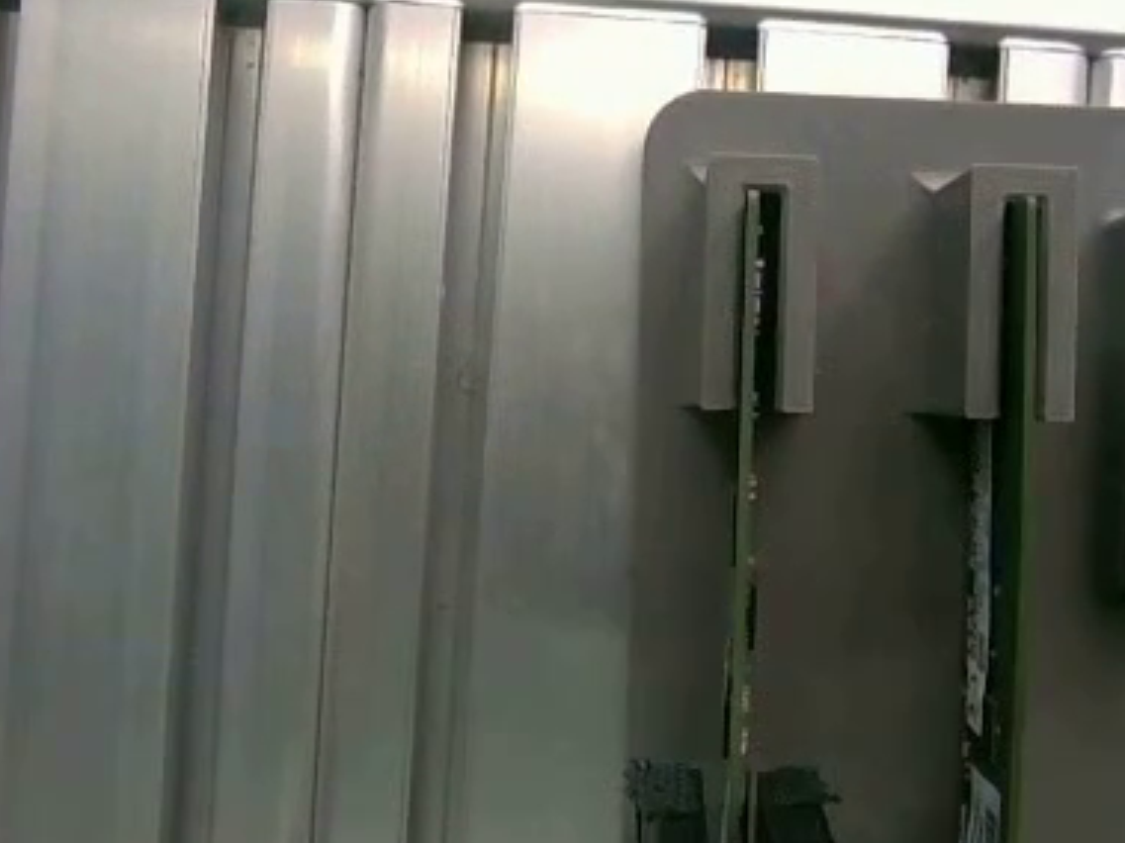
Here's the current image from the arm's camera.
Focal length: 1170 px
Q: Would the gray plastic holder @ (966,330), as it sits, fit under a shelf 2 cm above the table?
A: No
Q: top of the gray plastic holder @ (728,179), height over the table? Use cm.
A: 3.0 cm
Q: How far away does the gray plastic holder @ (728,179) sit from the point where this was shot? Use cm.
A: 16.2 cm
